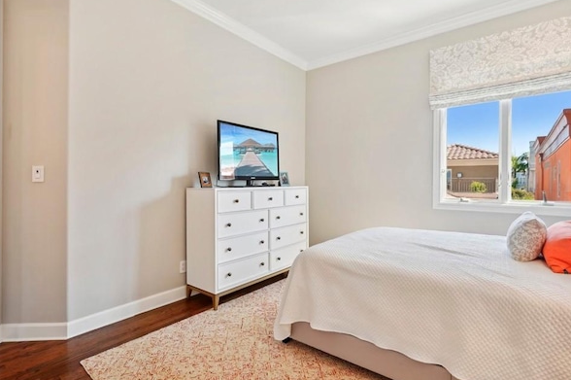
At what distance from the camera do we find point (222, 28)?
3.12 m

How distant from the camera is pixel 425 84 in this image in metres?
3.33

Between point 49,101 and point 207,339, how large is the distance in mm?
2019

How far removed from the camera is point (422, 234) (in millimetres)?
2434

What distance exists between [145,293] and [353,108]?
3211 mm

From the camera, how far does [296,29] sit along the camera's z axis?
3.35 meters

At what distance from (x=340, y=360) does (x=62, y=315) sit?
1.95 metres

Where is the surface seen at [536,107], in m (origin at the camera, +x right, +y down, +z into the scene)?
(2.46, -0.81, 2.90)

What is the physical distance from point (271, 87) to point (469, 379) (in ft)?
11.3

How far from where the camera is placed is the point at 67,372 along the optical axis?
1655mm

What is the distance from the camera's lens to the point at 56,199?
2.03 meters

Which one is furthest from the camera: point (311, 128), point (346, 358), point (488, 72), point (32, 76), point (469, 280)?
point (311, 128)

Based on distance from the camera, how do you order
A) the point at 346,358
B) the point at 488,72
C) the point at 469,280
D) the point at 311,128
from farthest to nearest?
the point at 311,128 → the point at 488,72 → the point at 346,358 → the point at 469,280

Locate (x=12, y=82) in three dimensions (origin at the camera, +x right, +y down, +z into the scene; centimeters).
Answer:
(-190, -75, 198)

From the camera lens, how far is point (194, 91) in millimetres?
2856

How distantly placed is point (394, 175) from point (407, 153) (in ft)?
0.97

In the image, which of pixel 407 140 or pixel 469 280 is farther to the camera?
pixel 407 140

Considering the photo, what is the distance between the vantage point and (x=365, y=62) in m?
3.75

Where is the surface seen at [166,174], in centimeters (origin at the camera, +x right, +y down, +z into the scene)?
(-109, -14, 263)

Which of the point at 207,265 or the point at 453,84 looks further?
the point at 453,84

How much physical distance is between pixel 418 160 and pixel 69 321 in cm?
360

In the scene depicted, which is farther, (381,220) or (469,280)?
(381,220)

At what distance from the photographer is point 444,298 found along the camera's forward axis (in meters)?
1.37
